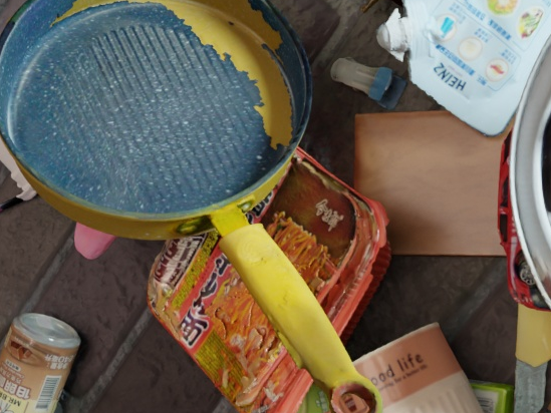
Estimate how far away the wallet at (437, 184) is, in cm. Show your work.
Edges: (354, 183), (498, 183)
Physical size ≈ 9.9 cm
Size in pixels = 498 − 354 = 144 px
Focal length ≈ 920 px
Distance = focal length × physical size ÷ size in pixels = 920 × 9.9 ÷ 144 = 63.2 cm
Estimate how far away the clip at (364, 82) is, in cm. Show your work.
Edges: (335, 60), (401, 96)
Physical size ≈ 5.3 cm
Size in pixels = √((401 − 335)² + (96 − 60)²) = 75 px
Distance = focal length × physical size ÷ size in pixels = 920 × 5.3 ÷ 75 = 65.0 cm
